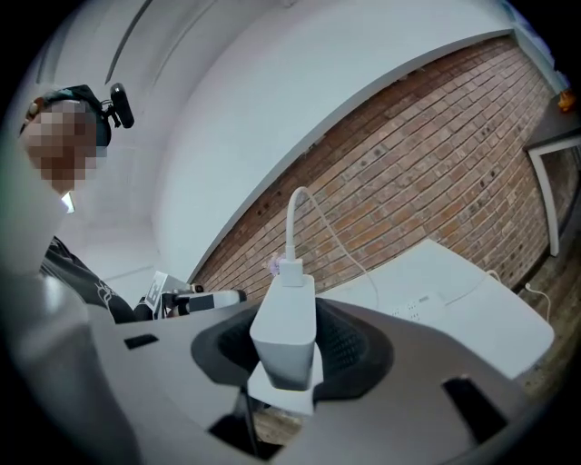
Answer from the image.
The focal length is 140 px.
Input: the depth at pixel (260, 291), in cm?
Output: ~102.4 centimetres
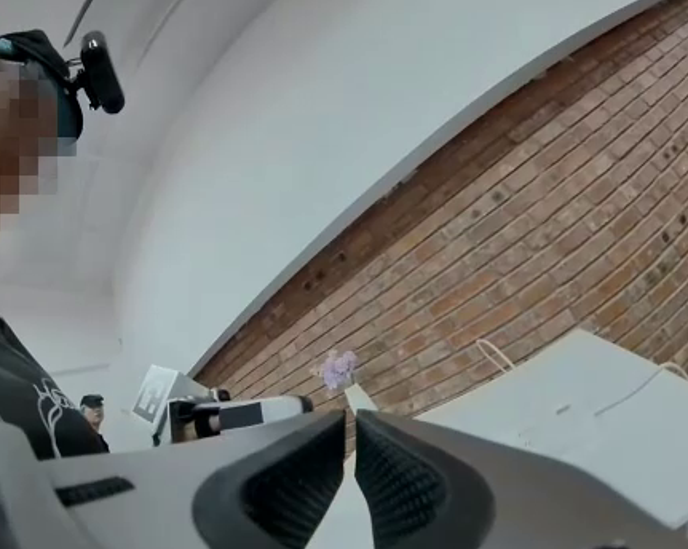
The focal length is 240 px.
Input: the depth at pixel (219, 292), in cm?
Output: ~107.8 centimetres
